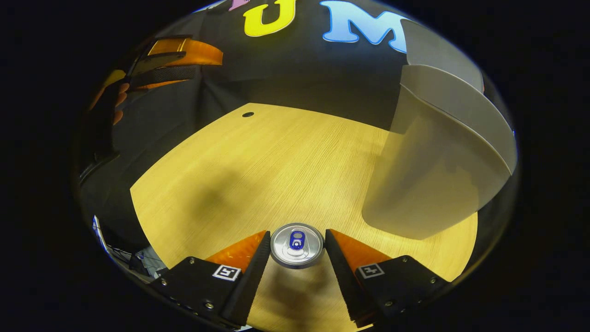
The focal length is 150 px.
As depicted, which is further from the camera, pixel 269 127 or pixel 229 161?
pixel 269 127

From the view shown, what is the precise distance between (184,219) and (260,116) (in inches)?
18.65

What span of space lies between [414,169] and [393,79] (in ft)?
1.312

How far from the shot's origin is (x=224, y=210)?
24.9cm

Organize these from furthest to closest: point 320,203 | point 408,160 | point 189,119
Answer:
1. point 189,119
2. point 320,203
3. point 408,160

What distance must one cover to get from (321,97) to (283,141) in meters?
0.262

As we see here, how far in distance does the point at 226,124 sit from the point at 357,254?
595 millimetres

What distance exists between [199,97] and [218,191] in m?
0.721

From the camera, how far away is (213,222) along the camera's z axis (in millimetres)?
230

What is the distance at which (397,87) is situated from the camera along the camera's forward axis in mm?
299

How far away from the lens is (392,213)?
0.162 m

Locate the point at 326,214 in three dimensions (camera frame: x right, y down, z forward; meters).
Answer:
(0.053, 0.085, 0.238)

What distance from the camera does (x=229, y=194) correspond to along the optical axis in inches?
10.85

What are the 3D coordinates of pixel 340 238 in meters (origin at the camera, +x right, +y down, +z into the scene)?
(0.042, 0.072, 0.118)

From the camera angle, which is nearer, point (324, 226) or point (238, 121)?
point (324, 226)

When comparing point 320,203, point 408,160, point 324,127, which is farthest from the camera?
point 324,127

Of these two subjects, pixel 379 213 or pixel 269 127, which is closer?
pixel 379 213

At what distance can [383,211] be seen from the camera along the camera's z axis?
17.2 cm

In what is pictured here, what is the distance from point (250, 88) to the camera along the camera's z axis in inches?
22.70

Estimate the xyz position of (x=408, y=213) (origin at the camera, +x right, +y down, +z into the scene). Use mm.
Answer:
(149, 64, 144)

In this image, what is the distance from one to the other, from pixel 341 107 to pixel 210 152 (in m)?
0.464

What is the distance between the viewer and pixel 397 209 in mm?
152

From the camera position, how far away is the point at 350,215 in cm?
23.2
